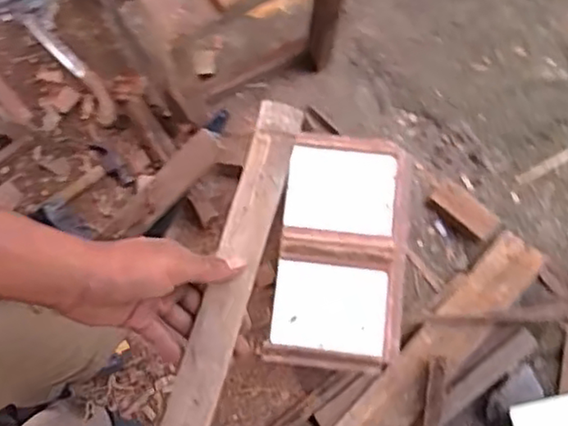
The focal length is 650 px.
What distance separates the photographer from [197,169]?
4.324 ft

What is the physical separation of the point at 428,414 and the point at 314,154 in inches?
20.48

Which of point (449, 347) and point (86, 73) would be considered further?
point (86, 73)

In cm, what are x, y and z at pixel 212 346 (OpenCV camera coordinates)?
(-5.5, 10.2, 49.8)

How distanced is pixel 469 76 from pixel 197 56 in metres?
0.61

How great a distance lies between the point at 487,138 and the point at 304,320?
0.68 meters

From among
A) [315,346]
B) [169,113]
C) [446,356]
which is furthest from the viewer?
[169,113]

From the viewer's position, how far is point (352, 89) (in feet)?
4.78

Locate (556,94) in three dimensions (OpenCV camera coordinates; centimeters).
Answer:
(60.6, -26.4, 146.2)

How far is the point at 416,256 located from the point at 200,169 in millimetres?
476

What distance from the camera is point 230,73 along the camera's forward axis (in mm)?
1406

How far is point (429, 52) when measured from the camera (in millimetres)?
1482

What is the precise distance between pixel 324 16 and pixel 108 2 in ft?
1.71

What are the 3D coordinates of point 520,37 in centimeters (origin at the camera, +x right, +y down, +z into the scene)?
(53.8, -40.0, 148.6)

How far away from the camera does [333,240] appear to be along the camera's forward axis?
3.395ft

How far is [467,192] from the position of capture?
55.35 inches

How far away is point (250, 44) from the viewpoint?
1464mm

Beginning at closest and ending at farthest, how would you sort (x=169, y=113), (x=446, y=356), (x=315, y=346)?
1. (x=315, y=346)
2. (x=446, y=356)
3. (x=169, y=113)

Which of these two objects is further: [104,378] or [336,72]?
[336,72]

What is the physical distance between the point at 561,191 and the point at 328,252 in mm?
665

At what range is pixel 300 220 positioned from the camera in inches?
41.67

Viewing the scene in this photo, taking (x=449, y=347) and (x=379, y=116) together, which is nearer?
(x=449, y=347)

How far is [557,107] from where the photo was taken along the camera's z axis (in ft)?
4.78
